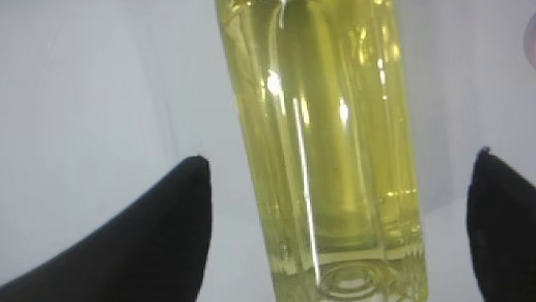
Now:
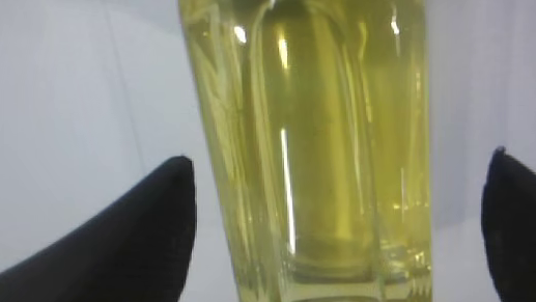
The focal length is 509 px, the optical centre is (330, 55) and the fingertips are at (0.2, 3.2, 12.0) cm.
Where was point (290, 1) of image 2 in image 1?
[296, 2]
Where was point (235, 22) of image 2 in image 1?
[258, 20]
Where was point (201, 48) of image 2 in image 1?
[235, 41]
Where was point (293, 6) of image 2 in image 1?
[299, 6]
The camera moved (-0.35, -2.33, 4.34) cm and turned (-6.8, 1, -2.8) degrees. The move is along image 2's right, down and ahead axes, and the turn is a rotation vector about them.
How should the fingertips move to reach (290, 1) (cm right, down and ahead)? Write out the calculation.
Same point in image 1: (296, 2)
Lens distortion: small
Without the rotation = (296, 2) rotated by (6.8, -1, 2.8) degrees = (290, -62)
Shift in y = -62 - 1 = -63 px
Pixels from centre = -62 - 55 = -117 px
Depth = (focal length × move down - pixels from centre × move ahead) / shift = (509 × (-2.33) - (-117) × 4.34) / (-63) = (-1185.97 - (-507.78)) / (-63) = -678.19 / (-63) = 10.8 cm
Right of the camera = (x - centre x) × depth / focal length = (290 - 330) × 10.8 / 509 = -0.8 cm
Down from the camera = (y - centre y) × depth / focal length = (1 - 55) × 10.8 / 509 = -1.1 cm
Offset = (right, down, depth) - fingertips = (-0.8, -1.1, 10.8) - (0.2, 3.2, 12.0) = (-1.0, -4.3, -1.2) cm
Between the fingers? no
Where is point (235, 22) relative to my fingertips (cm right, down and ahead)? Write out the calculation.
Same point in image 1: (258, 20)
Lens distortion: small
Without the rotation = (258, 20) rotated by (6.8, -1, 2.8) degrees = (251, -45)
Shift in y = -45 - 22 = -67 px
Pixels from centre = -45 - 55 = -100 px
Depth = (focal length × move down - pixels from centre × move ahead) / shift = (509 × (-2.33) - (-100) × 4.34) / (-67) = (-1185.97 - (-434)) / (-67) = -751.97 / (-67) = 11.2 cm
Right of the camera = (x - centre x) × depth / focal length = (235 - 330) × 11.2 / 509 = -2.1 cm
Down from the camera = (y - centre y) × depth / focal length = (22 - 55) × 11.2 / 509 = -0.7 cm
Offset = (right, down, depth) - fingertips = (-2.1, -0.7, 11.2) - (0.2, 3.2, 12.0) = (-2.3, -3.9, -0.8) cm
Between the fingers? no
